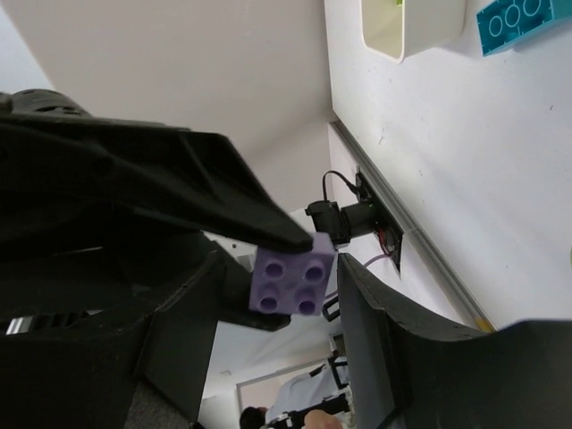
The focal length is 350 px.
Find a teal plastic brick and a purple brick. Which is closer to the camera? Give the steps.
Teal plastic brick: pixel (507, 21), depth ≈ 23.0 cm
Purple brick: pixel (289, 281), depth ≈ 14.0 cm
Depths: 14.0 < 23.0
Closer: purple brick
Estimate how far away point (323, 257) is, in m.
0.138
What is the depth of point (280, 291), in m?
0.141
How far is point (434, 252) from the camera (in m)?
0.478
